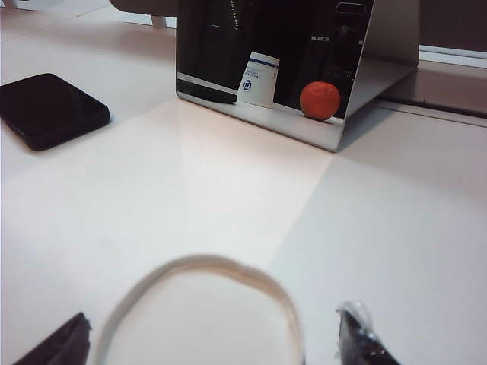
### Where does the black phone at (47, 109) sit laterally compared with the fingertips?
7.8 inches to the left

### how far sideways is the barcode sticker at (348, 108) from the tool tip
I can't find the barcode sticker in this picture.

